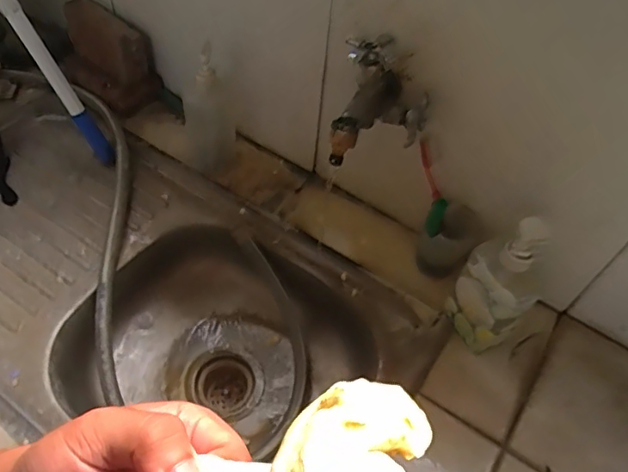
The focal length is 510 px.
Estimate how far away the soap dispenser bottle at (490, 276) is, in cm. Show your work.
Edge pixels: (547, 225), (458, 332)
Physical span ~ 15.9 cm
Span in pixels = sqrt((547 - 458)**2 + (332 - 225)**2) = 139 px
Distance from the camera = focal length * physical span / span in pixels = 510 * 15.9 / 139 = 58.3 cm
